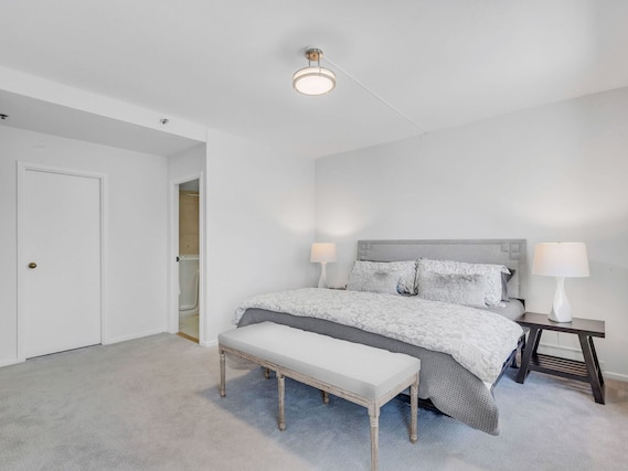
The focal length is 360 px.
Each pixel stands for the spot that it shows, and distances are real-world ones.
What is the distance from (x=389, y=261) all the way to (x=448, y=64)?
2.35 meters

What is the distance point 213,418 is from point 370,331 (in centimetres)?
121

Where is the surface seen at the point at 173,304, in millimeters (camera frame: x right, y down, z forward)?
(-1824, 902, 4563)

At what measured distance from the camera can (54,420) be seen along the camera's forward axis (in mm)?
2305

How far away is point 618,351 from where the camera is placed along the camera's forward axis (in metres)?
3.13

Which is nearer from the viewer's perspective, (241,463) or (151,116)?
(241,463)

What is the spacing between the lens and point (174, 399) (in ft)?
8.67

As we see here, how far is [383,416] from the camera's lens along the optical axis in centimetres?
242

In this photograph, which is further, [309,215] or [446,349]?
[309,215]

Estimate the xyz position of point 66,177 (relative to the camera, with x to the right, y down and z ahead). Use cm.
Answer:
(-269, -64, 378)

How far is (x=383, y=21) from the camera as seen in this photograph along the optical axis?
6.93ft

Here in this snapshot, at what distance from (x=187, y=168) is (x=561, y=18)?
146 inches

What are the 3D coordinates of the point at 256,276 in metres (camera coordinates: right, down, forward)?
(-0.74, 0.52, 4.54)

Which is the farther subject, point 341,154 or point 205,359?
point 341,154

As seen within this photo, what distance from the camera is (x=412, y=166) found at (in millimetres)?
4391

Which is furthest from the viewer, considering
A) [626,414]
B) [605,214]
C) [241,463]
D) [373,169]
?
[373,169]

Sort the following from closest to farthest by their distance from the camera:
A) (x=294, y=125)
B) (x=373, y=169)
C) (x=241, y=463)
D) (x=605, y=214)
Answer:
(x=241, y=463) < (x=605, y=214) < (x=294, y=125) < (x=373, y=169)

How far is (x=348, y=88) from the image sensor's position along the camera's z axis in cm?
301

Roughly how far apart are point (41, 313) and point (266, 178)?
2919 mm

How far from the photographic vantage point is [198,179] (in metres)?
4.18

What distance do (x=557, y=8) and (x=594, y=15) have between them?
0.27 m

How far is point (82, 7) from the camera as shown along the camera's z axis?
75.9 inches

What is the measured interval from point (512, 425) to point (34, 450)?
2.89 m
